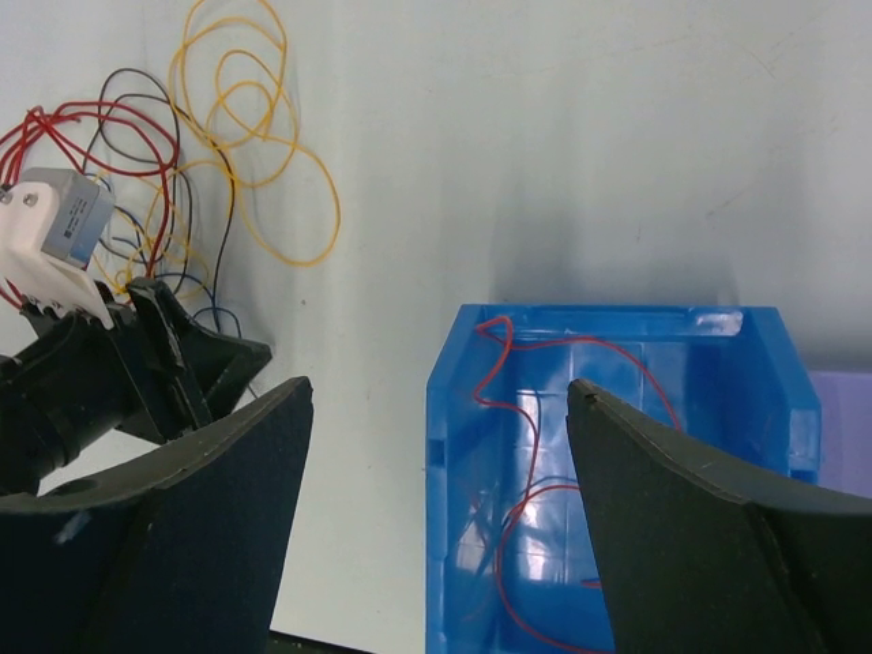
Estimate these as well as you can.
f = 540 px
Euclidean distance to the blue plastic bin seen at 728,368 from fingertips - 20.0 centimeters
